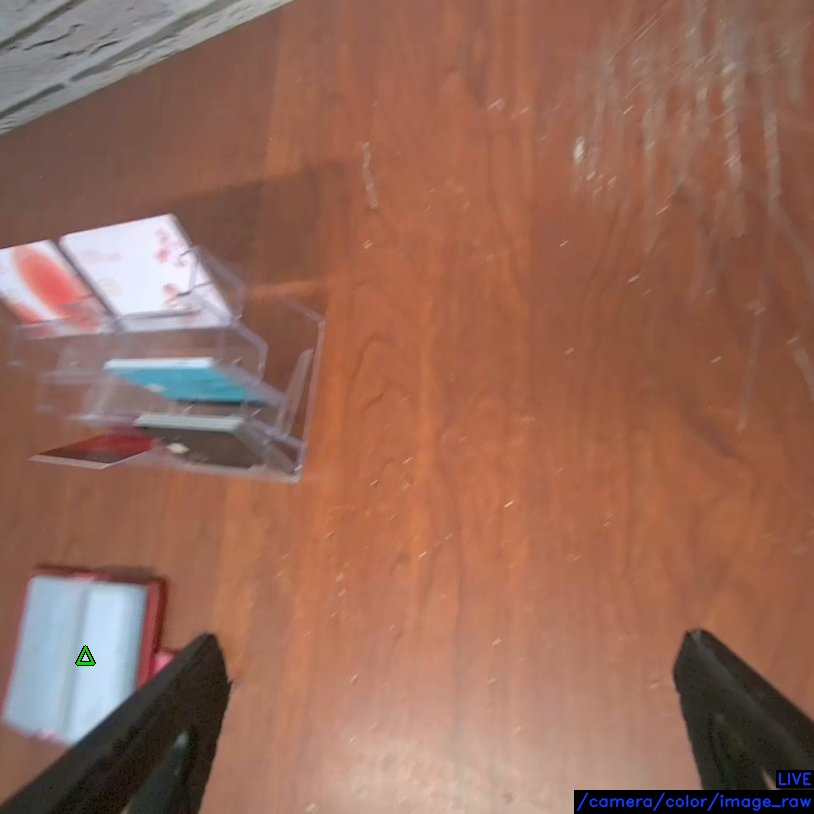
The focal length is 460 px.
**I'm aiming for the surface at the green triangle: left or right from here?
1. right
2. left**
2. left

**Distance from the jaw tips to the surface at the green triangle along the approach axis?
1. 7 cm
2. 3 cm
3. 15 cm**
3. 15 cm

